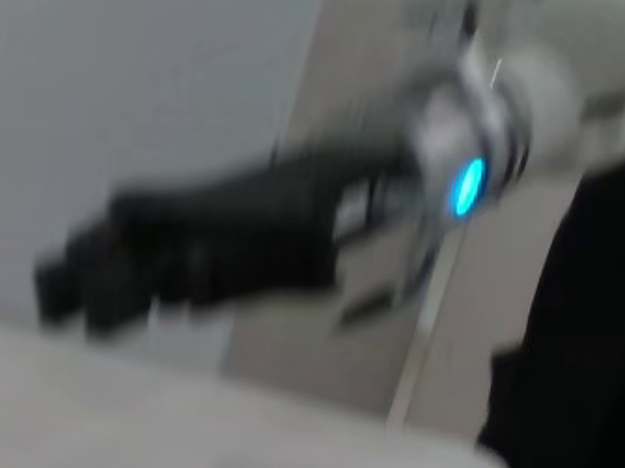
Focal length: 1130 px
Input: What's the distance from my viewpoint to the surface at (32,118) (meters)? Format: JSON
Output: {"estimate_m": 0.723}
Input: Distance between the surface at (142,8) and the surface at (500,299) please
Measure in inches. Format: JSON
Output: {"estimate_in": 48.0}
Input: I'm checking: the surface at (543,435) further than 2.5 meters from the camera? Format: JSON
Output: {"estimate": false}
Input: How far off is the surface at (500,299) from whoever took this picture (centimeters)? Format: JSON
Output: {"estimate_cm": 183.4}
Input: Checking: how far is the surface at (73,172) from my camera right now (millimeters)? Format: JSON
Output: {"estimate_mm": 733}
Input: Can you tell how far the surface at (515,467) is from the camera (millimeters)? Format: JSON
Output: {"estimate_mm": 1152}
